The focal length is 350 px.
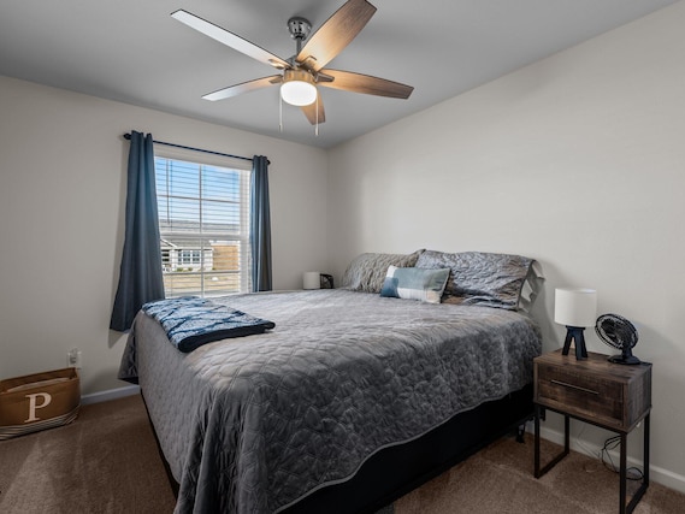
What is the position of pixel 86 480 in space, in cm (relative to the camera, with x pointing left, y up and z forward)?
(134, -117, 183)

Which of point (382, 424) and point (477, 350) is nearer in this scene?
point (382, 424)

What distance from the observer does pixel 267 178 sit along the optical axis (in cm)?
381

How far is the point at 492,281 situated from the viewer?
7.74 ft

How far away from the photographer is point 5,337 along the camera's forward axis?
102 inches

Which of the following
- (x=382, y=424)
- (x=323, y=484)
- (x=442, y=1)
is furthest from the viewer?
(x=442, y=1)

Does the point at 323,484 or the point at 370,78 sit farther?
the point at 370,78

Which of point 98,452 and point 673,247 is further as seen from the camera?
point 98,452

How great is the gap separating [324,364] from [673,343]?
187 centimetres

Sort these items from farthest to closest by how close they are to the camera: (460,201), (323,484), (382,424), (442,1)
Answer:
1. (460,201)
2. (442,1)
3. (382,424)
4. (323,484)

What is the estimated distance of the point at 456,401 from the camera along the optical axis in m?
1.68

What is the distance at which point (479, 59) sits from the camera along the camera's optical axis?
232cm

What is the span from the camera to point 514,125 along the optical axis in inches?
98.2

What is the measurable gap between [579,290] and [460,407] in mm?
860

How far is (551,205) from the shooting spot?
2287mm

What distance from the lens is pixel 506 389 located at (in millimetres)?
1913

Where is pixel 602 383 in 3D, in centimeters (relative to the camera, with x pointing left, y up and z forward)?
(-120, -58, 159)

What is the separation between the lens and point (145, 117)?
3.12 meters

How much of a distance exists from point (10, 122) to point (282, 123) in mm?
2089

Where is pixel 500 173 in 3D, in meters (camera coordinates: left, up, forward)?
(-1.18, 0.62, 2.59)

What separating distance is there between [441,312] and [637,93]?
64.5 inches

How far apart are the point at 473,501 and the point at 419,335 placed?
0.83 metres

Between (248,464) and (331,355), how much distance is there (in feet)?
1.46
